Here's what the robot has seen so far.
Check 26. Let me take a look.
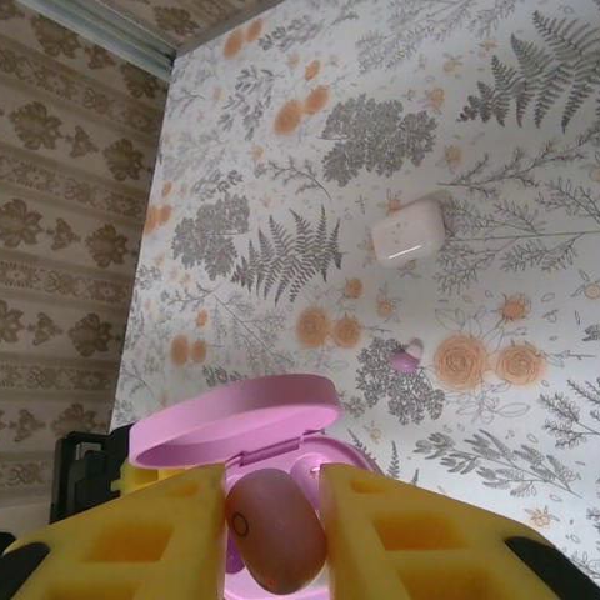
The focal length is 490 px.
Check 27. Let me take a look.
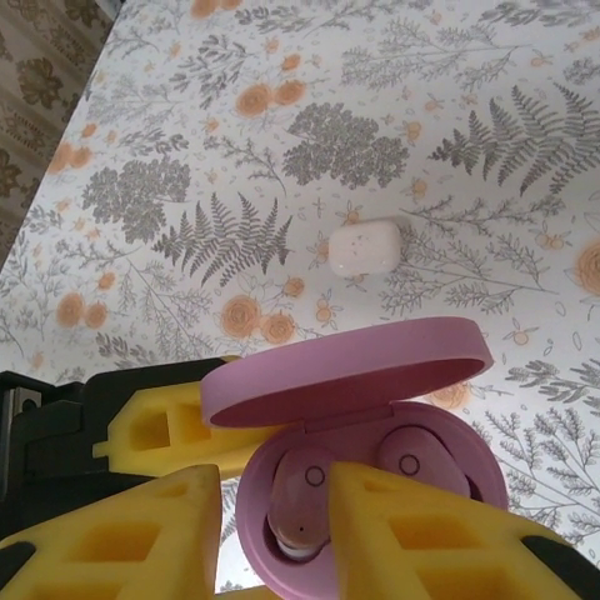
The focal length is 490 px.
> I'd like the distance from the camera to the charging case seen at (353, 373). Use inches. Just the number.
3.3
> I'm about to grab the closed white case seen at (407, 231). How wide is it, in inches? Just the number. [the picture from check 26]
2.3
